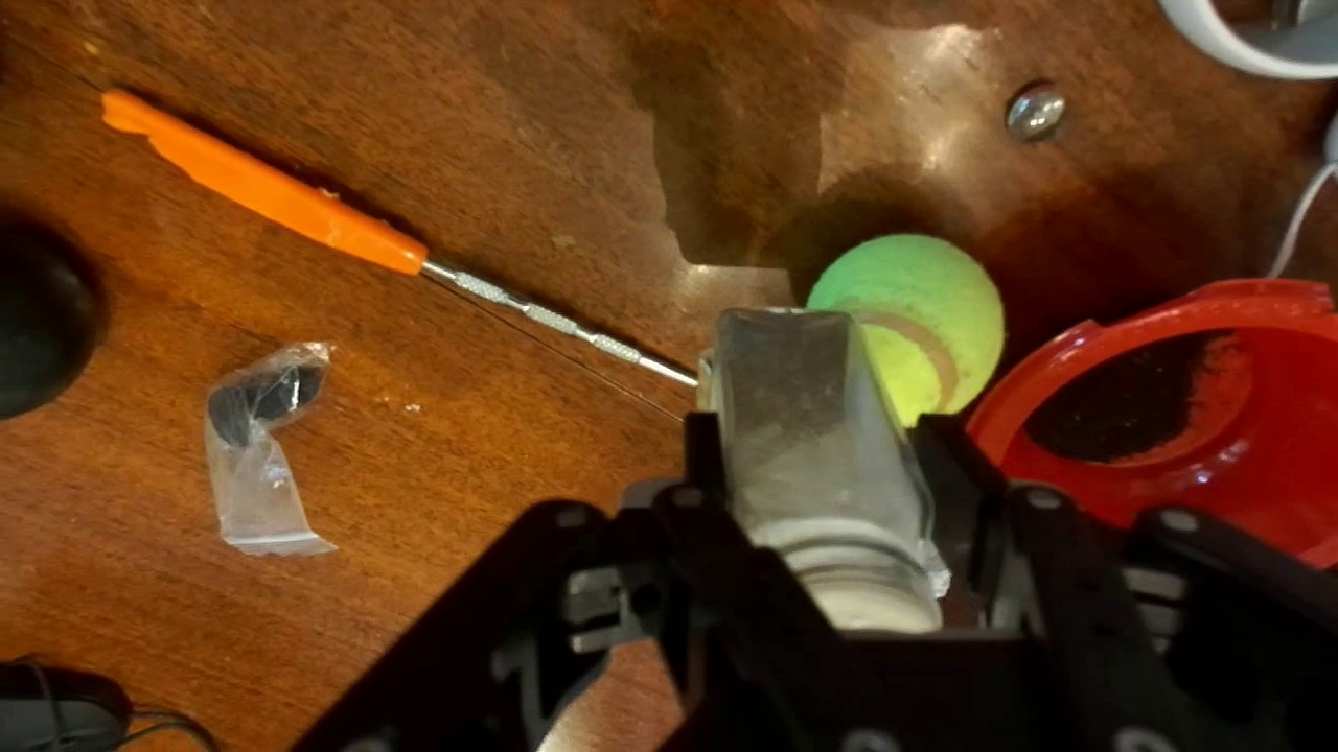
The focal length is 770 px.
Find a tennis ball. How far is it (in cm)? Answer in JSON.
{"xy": [913, 288], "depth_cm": 22.6}
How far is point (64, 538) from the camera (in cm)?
35.6
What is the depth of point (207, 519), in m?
0.35
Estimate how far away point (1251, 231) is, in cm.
26.8
